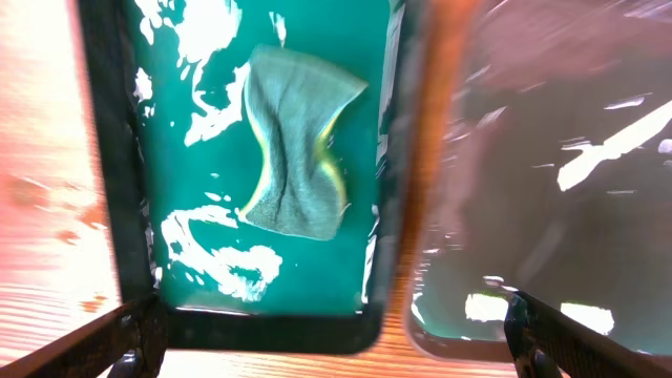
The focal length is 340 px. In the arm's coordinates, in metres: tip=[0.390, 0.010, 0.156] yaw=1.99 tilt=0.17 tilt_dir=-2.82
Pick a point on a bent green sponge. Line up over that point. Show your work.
Bent green sponge: pixel (299, 142)
Going straight down, the gripper lands at: (332, 183)
Gap right in the picture ≈ -0.021 m
Gap up in the picture ≈ 0.027 m
Picture right, in the arm's axes = (cos(yaw), sin(yaw)) = (cos(1.99), sin(1.99)) = (-0.407, 0.913)
Picture up, in the arm's axes = (-sin(yaw), cos(yaw)) = (-0.913, -0.407)
Move = gap right × picture right + gap up × picture up = -0.021 × (-0.407, 0.913) + 0.027 × (-0.913, -0.407) = (-0.016, -0.030) m
Goal = tip + move = (0.390, 0.010) + (-0.016, -0.030) = (0.374, -0.020) m
Distance to move = √((-0.016)² + (-0.030)²) = 0.034 m
Lined up already (within 0.02 m)? 0.034 ≥ 0.02, so no
